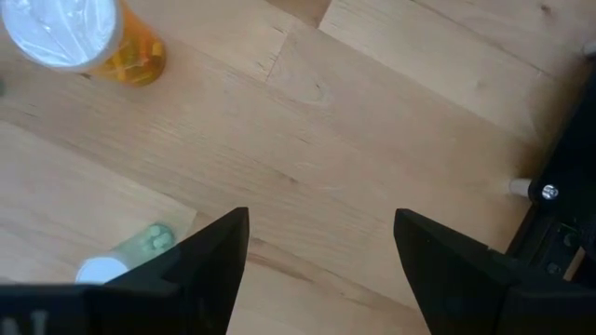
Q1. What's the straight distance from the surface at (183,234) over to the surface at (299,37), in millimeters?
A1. Straight line: 151 millimeters.

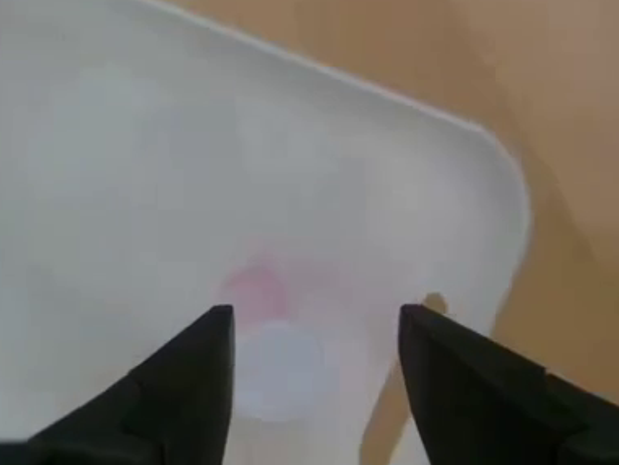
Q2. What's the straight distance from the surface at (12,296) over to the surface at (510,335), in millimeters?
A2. Straight line: 192 millimeters.

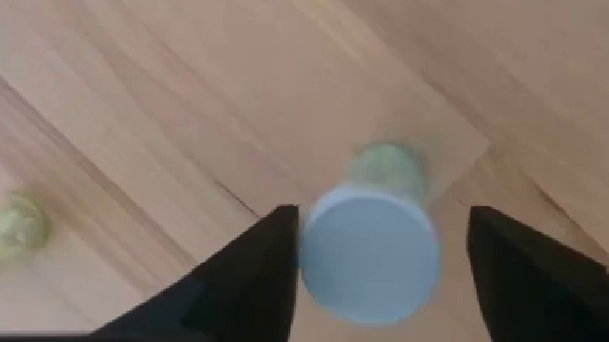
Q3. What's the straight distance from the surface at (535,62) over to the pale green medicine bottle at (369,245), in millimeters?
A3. Straight line: 82 millimeters.

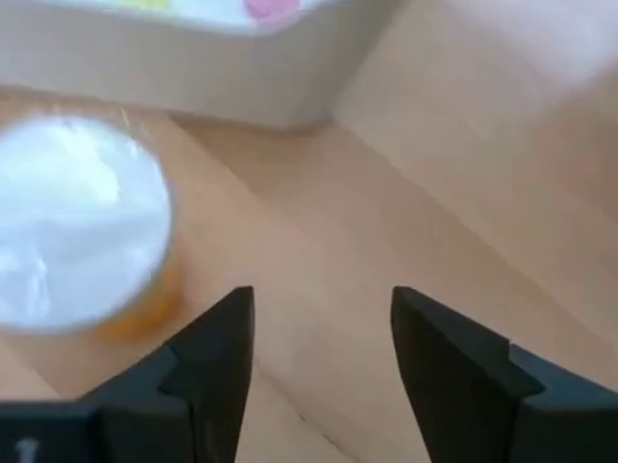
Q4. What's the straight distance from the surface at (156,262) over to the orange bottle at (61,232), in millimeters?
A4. Straight line: 19 millimeters.

